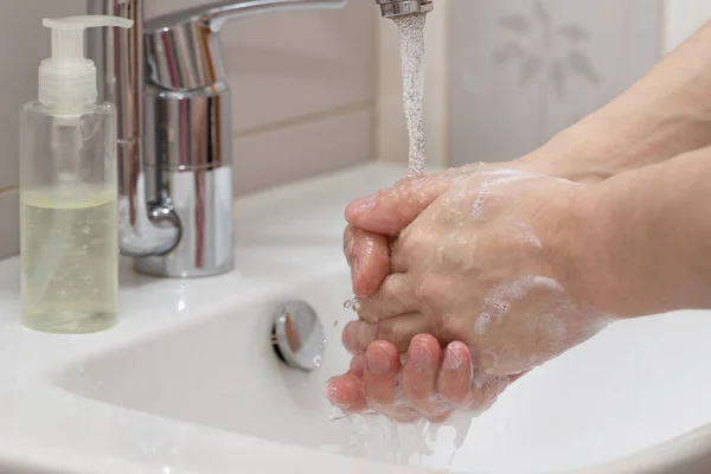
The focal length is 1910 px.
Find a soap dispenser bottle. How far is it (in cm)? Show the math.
Pixel: (70, 191)
Endpoints: (68, 331), (70, 18)
Span in pixels = √((70 − 68)² + (331 − 18)²) = 313 px
Real span ≈ 15.5 cm
Depth = focal length × real span ÷ span in pixels = 1910 × 15.5 ÷ 313 = 94.6 cm
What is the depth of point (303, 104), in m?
1.29
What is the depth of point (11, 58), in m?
1.04
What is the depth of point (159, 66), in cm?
101.1
